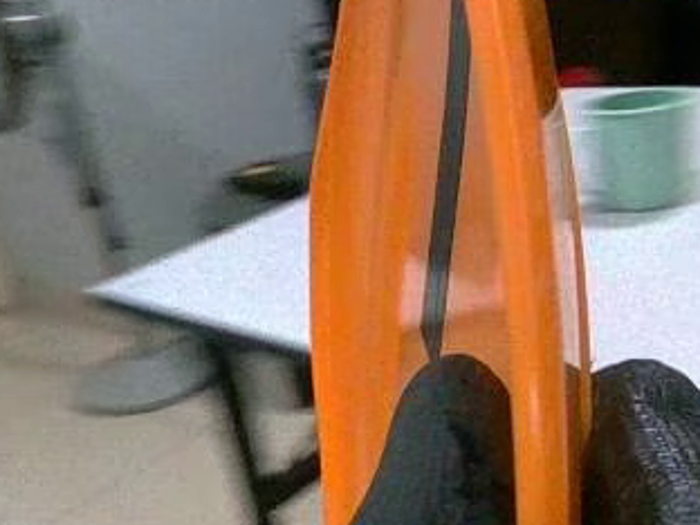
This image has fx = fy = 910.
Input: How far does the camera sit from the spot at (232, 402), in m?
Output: 0.743
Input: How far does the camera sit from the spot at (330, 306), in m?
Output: 0.217
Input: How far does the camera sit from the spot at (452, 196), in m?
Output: 0.138
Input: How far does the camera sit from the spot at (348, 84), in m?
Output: 0.188
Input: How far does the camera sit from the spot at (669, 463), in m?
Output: 0.068
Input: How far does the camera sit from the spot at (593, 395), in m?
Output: 0.081
